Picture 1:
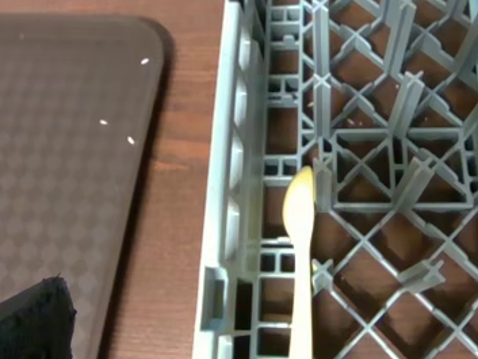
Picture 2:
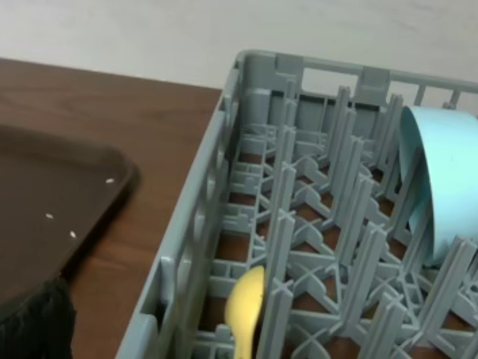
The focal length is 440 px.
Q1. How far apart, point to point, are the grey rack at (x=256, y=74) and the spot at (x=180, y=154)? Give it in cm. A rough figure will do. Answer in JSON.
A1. {"estimate_cm": 12}

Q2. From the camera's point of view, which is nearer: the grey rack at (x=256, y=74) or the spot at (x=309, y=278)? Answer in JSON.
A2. {"estimate": "spot at (x=309, y=278)"}

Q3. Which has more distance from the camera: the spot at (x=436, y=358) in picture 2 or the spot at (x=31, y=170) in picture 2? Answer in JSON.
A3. {"estimate": "spot at (x=31, y=170) in picture 2"}

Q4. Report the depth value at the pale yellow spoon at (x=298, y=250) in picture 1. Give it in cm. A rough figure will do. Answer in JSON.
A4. {"estimate_cm": 28}

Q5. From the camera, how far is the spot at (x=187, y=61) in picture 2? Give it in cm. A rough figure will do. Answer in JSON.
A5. {"estimate_cm": 60}

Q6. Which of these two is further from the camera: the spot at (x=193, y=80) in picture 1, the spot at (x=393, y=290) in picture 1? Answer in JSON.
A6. {"estimate": "spot at (x=193, y=80) in picture 1"}

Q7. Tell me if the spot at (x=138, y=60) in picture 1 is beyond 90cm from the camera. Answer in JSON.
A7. {"estimate": false}

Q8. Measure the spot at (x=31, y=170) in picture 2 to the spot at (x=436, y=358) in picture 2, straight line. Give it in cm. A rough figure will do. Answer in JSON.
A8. {"estimate_cm": 36}

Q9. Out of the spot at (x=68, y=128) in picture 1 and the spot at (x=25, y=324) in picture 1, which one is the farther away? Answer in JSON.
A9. {"estimate": "spot at (x=68, y=128) in picture 1"}

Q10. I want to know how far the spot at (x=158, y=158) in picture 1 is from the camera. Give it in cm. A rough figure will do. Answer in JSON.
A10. {"estimate_cm": 35}

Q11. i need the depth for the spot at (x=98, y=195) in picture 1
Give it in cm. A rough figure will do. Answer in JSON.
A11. {"estimate_cm": 35}

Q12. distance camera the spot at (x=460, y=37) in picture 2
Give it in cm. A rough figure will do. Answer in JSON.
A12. {"estimate_cm": 54}

